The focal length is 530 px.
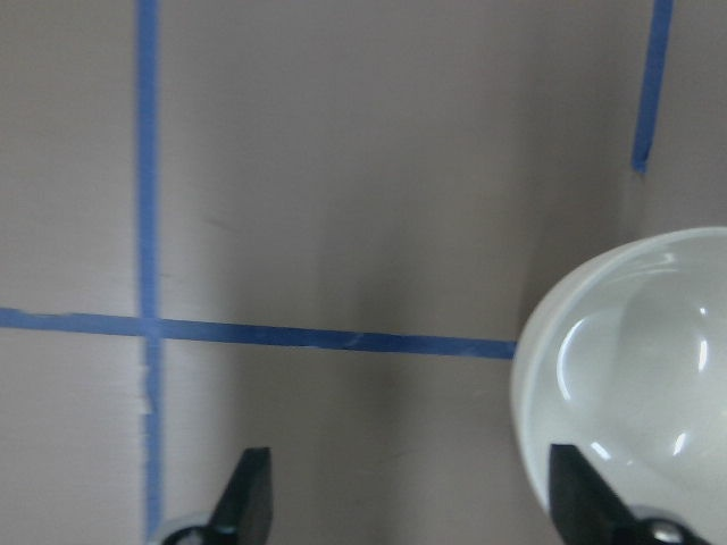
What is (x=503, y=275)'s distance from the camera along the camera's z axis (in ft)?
0.985

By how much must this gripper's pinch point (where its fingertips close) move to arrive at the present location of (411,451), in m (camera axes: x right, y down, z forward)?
(0.014, 0.049, 0.155)

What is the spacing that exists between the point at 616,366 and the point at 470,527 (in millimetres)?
132

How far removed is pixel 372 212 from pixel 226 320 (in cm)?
10.3

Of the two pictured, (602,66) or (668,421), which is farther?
(668,421)

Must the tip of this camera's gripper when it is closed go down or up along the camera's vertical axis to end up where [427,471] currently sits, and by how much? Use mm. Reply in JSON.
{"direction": "down", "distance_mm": 63}

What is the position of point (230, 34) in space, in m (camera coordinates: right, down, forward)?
(-0.073, -0.125, 0.278)

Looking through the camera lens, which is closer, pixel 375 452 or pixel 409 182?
pixel 409 182

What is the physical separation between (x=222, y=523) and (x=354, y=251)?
0.197 m

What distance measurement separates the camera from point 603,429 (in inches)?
12.01

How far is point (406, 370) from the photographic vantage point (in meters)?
0.307

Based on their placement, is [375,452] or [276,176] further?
[375,452]

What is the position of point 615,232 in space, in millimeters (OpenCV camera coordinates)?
(139, -22, 297)

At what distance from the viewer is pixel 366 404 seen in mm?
310

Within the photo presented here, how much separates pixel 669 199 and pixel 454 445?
0.617ft

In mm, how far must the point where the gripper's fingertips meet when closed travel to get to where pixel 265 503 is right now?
44

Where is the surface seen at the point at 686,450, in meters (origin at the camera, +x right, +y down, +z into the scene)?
(0.184, 0.104, 0.303)

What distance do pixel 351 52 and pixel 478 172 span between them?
9.4 cm

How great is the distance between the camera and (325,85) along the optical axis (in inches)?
11.12

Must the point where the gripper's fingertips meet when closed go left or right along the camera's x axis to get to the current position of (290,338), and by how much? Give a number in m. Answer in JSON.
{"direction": "left", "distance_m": 0.057}

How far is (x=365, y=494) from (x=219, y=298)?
0.147 m

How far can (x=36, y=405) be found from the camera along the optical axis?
0.306 meters

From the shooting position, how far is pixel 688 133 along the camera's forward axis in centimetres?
29.0

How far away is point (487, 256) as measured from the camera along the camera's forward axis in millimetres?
298

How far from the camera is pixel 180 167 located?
28.7 cm
